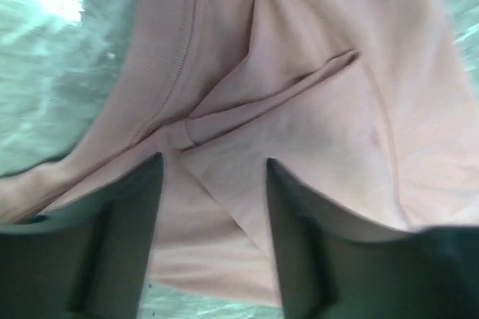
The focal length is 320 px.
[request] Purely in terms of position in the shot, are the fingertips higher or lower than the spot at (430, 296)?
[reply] In the shot, the fingertips appear higher than the spot at (430, 296).
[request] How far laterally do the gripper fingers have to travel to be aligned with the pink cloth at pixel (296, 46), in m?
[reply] My estimate is 0.039m right.
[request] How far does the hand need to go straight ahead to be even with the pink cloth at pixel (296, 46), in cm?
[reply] 4.4cm ahead.
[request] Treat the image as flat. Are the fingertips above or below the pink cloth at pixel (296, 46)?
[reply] The fingertips appear below the pink cloth at pixel (296, 46) in the image.
